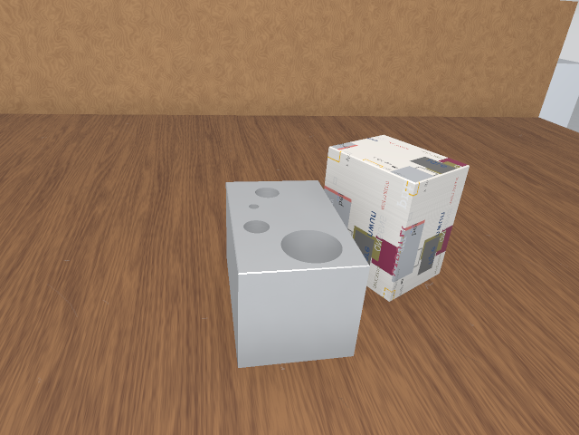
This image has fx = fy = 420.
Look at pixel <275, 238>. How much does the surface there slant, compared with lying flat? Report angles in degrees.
0
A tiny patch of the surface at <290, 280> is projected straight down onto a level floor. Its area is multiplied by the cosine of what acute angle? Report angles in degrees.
90
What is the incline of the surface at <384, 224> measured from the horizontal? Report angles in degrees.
90
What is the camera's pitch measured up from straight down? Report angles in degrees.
62
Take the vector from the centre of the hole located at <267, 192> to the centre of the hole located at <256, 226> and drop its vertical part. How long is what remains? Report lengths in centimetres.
5
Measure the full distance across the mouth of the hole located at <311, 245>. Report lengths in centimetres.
4
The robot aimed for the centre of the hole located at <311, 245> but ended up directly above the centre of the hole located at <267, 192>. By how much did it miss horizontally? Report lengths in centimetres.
7
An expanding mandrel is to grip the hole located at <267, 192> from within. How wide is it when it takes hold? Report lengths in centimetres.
2
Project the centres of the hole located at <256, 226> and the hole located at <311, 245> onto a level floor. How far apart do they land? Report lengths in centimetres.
4
